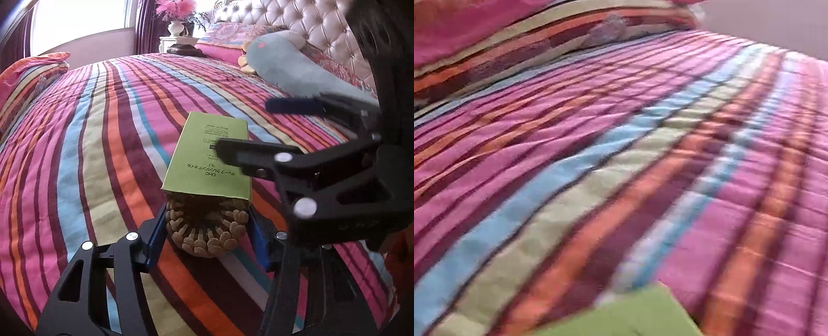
Prompt: Could you estimate how far the folded quilt seen at (481,18) is from the camera?
A: 23 in
B: 13 in
C: 8 in
Response: A

Prompt: please estimate depth for the spot at pixel (571,53)
A: 15 in
B: 31 in
Response: B

Prompt: Quick one: depth of the spot at pixel (743,328)?
A: 8 in
B: 16 in
Response: A

Prompt: Depth to the spot at pixel (437,271), please.
A: 9 in
B: 5 in
C: 19 in
Response: A

Prompt: The spot at pixel (795,4) is less than 110 in from camera, true?
A: Yes
B: No
Response: A

Prompt: is the spot at pixel (691,205) closer than 20 in to the camera
A: Yes
B: No
Response: A

